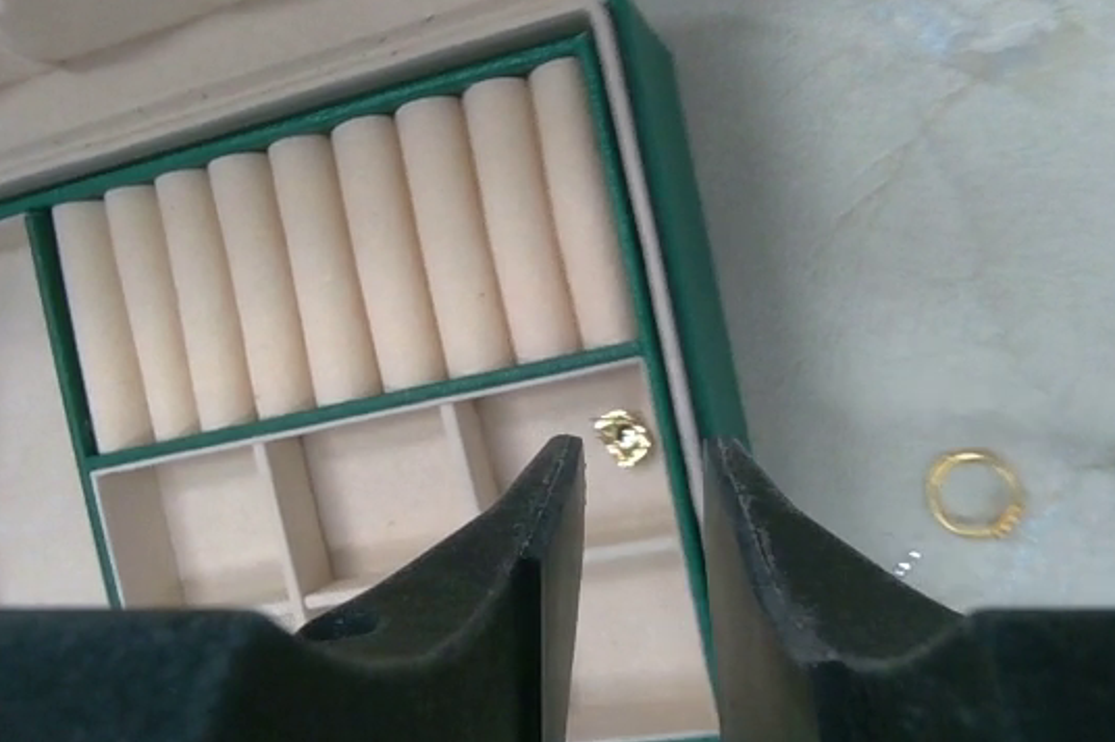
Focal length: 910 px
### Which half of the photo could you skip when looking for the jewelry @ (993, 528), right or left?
Left

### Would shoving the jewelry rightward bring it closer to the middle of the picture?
No

